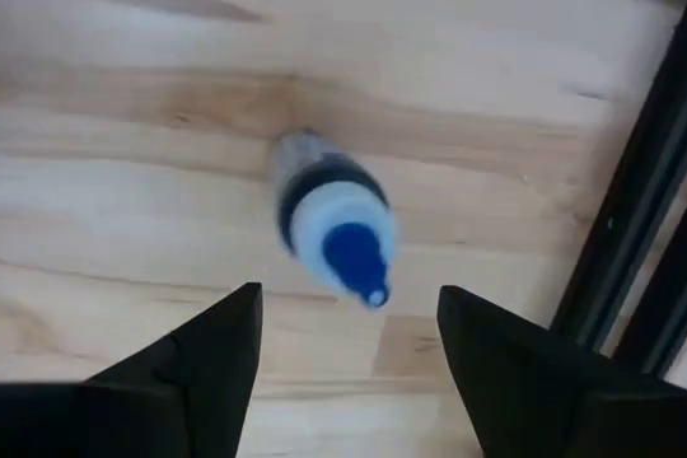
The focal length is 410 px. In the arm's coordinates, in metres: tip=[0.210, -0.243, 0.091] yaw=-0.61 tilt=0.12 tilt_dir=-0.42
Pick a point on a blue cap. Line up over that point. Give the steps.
Blue cap: pixel (337, 233)
Where the gripper would land: (309, 197)
Error right in the image ≈ -0.005 m (as if seen from straight overhead; perspective puts the point's pixel right of the landing spot)
Error up in the image ≈ 0.017 m (as if seen from straight overhead; perspective puts the point's pixel below the landing spot)
Image right, in the arm's axes = (cos(yaw), sin(yaw)) = (cos(-0.61), sin(-0.61)) = (0.820, -0.573)
Image up, in the arm's axes = (-sin(yaw), cos(yaw)) = (0.573, 0.820)
Move = error right * image right + error up * image up = -0.005 * (0.820, -0.573) + 0.017 * (0.573, 0.820) = (0.006, 0.017) m
New position = tip + move = (0.210, -0.243) + (0.006, 0.017) = (0.216, -0.226) m
Distance to move = sqrt(0.006^2 + 0.017^2) = 0.018 m
Lined up before the move (within 0.02 m)? 0.018 < 0.02, so yes
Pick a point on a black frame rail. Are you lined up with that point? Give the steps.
Black frame rail: pixel (645, 191)
Where the gripper would land: (309, 197)
Error right in the image ≈ 0.178 m
Error up in the image ≈ 0.001 m
Image right, in the arm's axes = (cos(yaw), sin(yaw)) = (cos(-0.61), sin(-0.61)) = (0.820, -0.573)
Image up, in the arm's axes = (-sin(yaw), cos(yaw)) = (0.573, 0.820)
Move = error right * image right + error up * image up = 0.178 * (0.820, -0.573) + 0.001 * (0.573, 0.820) = (0.147, -0.101) m
New position = tip + move = (0.210, -0.243) + (0.147, -0.101) = (0.357, -0.344) m
Distance to move = sqrt(0.147^2 + (-0.101)^2) = 0.178 m
Lined up (within 0.02 m)? 0.178 >= 0.02, so no
